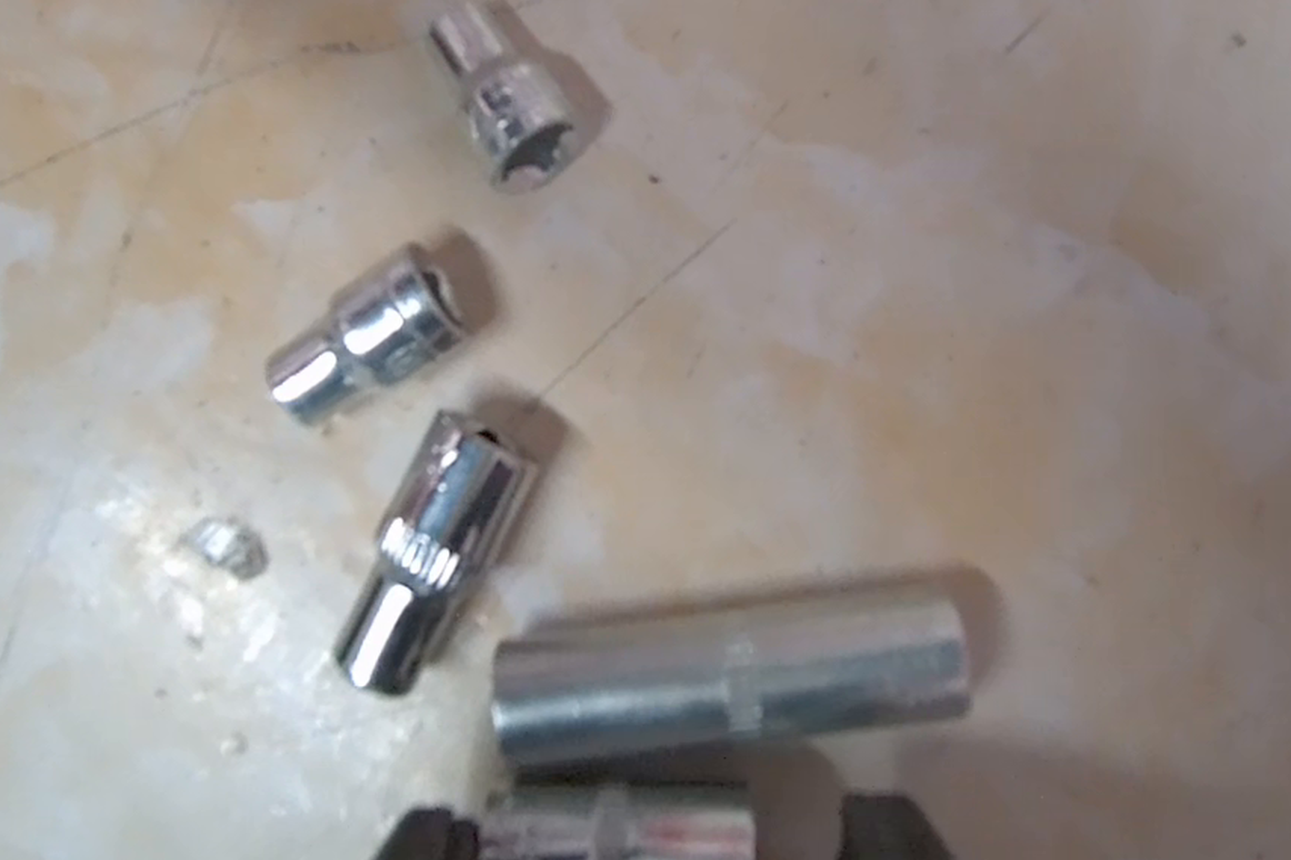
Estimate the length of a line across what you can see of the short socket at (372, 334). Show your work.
Real size ≈ 2.1 cm
Edges: (274, 400), (445, 286)
Size in the image = √((445 - 274)² + (400 - 286)²) = 206 px
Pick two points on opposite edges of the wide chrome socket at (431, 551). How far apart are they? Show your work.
Real size ≈ 2.7 cm
Edges: (364, 687), (491, 433)
Size in the image = √((491 - 364)² + (687 - 433)²) = 284 px
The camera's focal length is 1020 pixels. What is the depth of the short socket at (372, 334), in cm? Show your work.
Depth = focal length × real size / size in the image = 1020 × 2.1 / 206 = 10.4 cm
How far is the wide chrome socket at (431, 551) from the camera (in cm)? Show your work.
Depth = focal length × real size / size in the image = 1020 × 2.7 / 284 = 9.7 cm
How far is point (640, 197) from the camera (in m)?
0.11
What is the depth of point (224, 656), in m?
0.11
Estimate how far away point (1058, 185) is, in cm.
11.1
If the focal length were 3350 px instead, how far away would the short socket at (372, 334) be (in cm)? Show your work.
Depth = focal length × real size / size in the image = 3350 × 2.1 / 206 = 34.2 cm
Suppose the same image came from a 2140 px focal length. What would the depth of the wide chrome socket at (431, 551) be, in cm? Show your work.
Depth = focal length × real size / size in the image = 2140 × 2.7 / 284 = 20.3 cm
